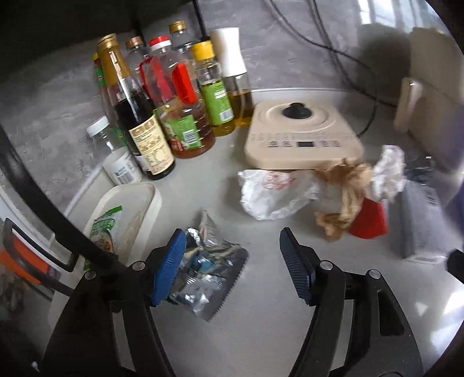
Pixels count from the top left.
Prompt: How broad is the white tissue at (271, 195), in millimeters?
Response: ~77 mm.

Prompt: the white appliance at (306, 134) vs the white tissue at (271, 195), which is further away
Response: The white appliance.

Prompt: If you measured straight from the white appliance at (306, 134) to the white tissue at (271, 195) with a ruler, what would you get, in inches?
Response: ~4.7 in.

